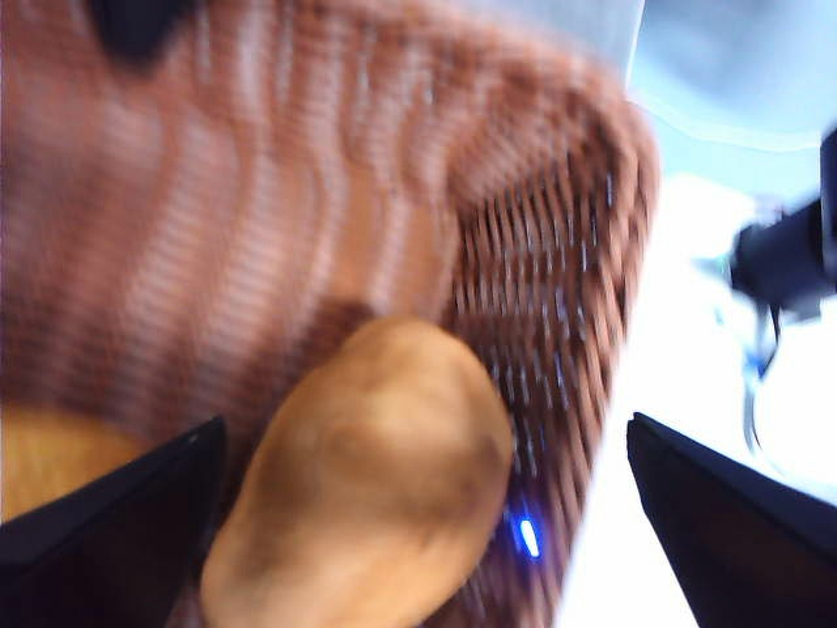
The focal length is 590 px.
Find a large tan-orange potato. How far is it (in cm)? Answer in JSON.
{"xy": [373, 486], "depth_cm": 14.2}
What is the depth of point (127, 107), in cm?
21.4
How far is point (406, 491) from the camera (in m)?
0.14
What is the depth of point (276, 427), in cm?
15.9
